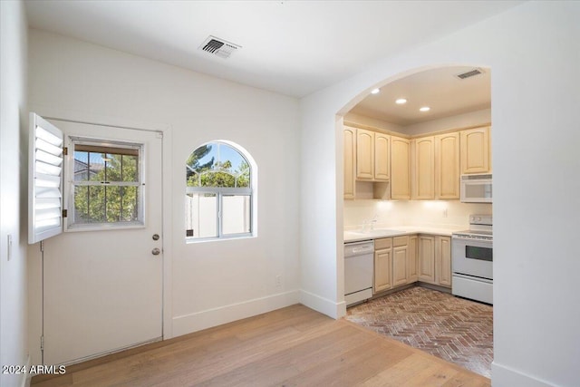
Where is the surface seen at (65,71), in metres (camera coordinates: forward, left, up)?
(2.61, 1.98, 1.08)

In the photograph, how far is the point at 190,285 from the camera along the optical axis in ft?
10.6

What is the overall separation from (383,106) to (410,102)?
391 mm

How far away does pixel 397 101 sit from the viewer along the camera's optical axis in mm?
4383

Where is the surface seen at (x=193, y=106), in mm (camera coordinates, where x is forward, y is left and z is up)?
(3307, 1078, 972)

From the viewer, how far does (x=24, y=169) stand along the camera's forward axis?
2.25m

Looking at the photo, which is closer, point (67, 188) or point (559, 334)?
point (559, 334)

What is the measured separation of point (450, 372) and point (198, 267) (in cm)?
260

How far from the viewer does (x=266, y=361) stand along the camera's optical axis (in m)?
2.67

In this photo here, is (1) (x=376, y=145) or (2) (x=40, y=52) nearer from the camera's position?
(2) (x=40, y=52)

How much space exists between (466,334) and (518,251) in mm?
1449

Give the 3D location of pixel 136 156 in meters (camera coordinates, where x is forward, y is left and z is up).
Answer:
(2.99, 1.55, 0.37)

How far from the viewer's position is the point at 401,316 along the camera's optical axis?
3.68m

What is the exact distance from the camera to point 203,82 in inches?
133

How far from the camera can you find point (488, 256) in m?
4.05

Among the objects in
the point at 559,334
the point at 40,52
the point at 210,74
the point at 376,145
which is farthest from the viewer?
the point at 376,145

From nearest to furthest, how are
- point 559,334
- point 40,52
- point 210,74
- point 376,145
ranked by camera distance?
point 559,334 < point 40,52 < point 210,74 < point 376,145

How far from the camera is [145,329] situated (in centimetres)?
297

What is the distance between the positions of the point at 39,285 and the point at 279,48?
2950mm

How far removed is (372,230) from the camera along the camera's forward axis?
16.4 feet

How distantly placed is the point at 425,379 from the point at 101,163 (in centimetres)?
340

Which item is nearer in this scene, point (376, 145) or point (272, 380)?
point (272, 380)

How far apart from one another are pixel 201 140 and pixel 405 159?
360cm
